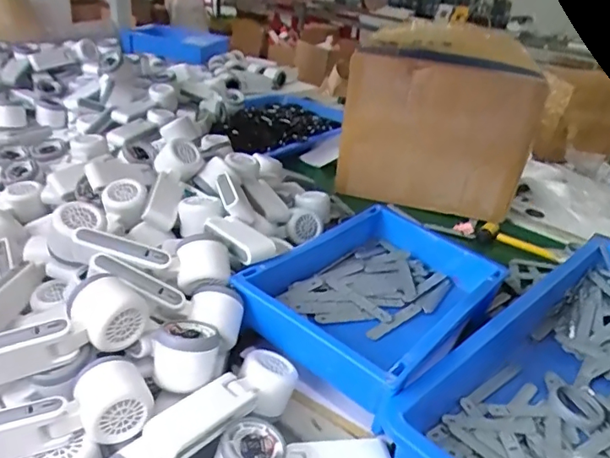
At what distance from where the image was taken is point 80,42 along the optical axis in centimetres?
155.3

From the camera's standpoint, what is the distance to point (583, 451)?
1.794 ft

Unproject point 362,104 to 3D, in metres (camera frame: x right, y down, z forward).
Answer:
(0.105, -0.229, 0.954)

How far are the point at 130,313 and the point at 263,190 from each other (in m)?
0.34

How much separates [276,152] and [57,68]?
790mm

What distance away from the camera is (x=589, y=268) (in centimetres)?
80.4

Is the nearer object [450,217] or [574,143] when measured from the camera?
[450,217]

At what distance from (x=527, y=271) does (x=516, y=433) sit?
1.284ft

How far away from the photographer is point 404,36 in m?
0.98

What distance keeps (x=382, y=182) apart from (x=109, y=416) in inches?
28.05

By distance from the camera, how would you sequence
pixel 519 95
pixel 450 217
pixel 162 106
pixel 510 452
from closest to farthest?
pixel 510 452 < pixel 519 95 < pixel 450 217 < pixel 162 106

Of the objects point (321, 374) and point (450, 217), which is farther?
point (450, 217)

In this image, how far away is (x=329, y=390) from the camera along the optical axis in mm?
573

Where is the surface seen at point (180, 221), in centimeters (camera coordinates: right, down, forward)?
(-17.1, -1.0, 71.4)

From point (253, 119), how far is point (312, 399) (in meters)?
0.82

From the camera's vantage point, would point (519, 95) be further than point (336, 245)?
Yes

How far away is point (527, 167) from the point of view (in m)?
1.24

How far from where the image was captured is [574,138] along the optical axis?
7.274 ft

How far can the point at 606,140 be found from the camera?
7.570 feet

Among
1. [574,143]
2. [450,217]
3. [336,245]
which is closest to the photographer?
[336,245]

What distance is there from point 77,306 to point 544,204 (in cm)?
97.7

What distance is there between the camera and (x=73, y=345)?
1.564ft

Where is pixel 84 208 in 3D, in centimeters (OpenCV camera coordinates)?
(-26.3, -2.5, 61.9)
